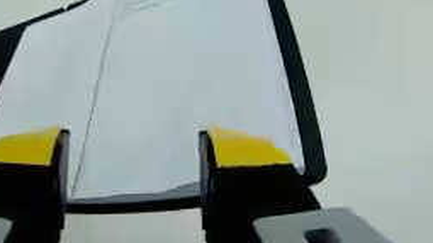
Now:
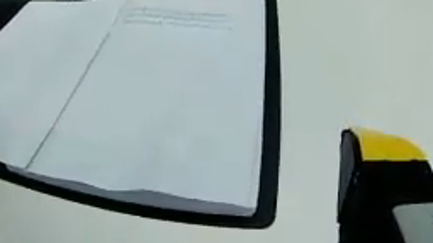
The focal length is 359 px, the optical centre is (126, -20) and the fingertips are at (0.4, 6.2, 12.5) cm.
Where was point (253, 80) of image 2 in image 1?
[262, 30]
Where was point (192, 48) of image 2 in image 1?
[194, 18]
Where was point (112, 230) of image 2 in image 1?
[172, 230]
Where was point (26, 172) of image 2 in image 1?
[73, 199]
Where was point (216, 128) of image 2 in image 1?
[239, 92]
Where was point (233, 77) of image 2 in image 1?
[242, 34]
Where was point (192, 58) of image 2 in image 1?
[197, 29]
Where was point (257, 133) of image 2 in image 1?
[282, 85]
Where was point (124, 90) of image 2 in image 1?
[141, 85]
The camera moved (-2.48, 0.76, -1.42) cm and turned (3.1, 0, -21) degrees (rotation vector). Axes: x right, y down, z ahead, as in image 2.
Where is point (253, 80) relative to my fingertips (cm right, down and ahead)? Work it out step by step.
Same point in image 1: (262, 30)
Lens distortion: too large to triangulate
Depth ~ 31.5 cm
Right of the camera ~ 12.1 cm
Down from the camera ~ 9.5 cm
Offset = (right, down, depth) - fingertips = (12.1, 9.5, 31.5) - (0.4, 6.2, 12.5) = (11.7, 3.3, 19.0) cm
Between the fingers? no
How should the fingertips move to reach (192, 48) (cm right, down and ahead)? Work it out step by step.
Same point in image 1: (194, 18)
Lens distortion: too large to triangulate
Depth ~ 37.9 cm
Right of the camera ~ 7.2 cm
Down from the camera ~ 7.4 cm
Offset = (right, down, depth) - fingertips = (7.2, 7.4, 37.9) - (0.4, 6.2, 12.5) = (6.8, 1.2, 25.4) cm
Between the fingers? no
